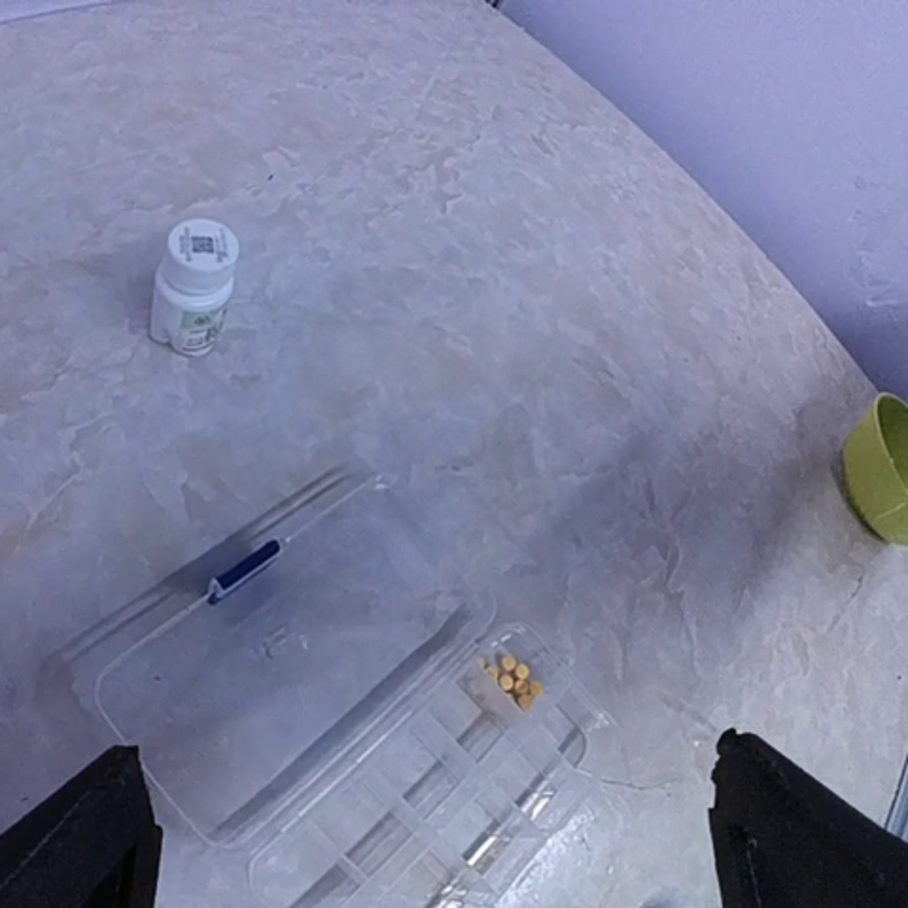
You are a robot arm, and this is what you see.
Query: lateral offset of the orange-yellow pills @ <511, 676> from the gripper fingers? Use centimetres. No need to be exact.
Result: 3 cm right
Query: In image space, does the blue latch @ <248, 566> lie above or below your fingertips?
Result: Above
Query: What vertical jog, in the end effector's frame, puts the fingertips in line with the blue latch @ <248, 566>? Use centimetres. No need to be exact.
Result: 3 cm down
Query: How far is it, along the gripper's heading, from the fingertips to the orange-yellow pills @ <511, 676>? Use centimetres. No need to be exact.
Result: Roughly 11 cm
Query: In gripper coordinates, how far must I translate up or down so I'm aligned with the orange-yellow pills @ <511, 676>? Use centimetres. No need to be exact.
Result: 9 cm down
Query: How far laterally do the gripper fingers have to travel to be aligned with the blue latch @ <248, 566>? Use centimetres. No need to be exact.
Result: 5 cm left
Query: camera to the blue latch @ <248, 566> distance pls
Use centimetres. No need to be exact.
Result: Roughly 20 cm
